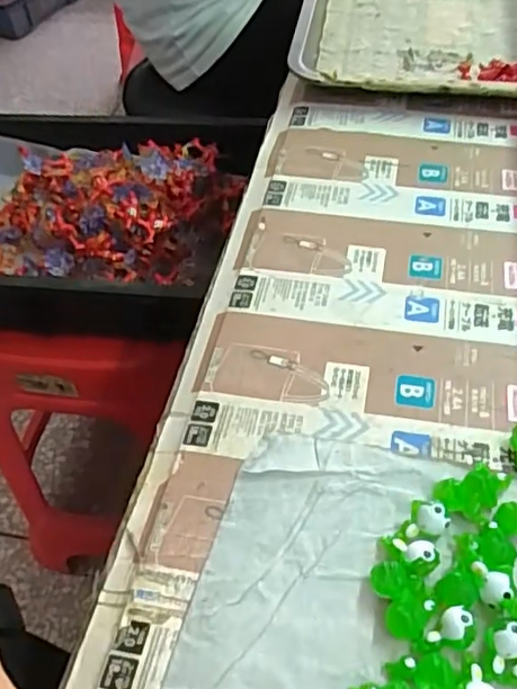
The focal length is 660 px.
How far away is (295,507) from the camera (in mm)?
305

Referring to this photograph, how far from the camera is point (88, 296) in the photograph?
0.670m

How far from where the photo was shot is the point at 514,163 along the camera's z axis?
46.7cm

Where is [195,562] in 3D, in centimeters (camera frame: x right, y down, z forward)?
(-2.8, 9.6, 29.2)

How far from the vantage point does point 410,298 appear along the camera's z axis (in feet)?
1.265

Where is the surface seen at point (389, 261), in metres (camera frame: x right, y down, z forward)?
(0.081, -0.051, 0.407)

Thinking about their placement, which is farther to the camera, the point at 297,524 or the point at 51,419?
the point at 51,419

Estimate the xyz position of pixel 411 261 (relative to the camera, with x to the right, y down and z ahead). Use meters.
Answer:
(0.094, -0.051, 0.405)

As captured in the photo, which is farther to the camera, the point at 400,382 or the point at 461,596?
the point at 400,382

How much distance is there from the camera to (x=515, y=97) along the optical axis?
49.5 centimetres

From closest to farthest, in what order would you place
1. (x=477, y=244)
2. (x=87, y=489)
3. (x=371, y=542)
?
(x=371, y=542) → (x=477, y=244) → (x=87, y=489)

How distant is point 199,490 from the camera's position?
1.038ft

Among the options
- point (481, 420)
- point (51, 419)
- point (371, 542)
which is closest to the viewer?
point (371, 542)

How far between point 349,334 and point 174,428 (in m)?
0.111

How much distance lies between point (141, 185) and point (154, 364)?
209 millimetres

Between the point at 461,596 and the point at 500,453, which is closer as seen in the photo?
the point at 461,596

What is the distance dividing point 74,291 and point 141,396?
5.98 inches

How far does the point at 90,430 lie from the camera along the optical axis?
1297mm

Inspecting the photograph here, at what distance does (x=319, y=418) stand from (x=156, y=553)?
104mm

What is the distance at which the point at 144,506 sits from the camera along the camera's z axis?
31.7 centimetres

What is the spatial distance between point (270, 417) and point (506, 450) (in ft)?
0.387

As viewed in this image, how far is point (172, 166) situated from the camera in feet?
2.564

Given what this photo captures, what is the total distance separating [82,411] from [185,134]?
368 mm
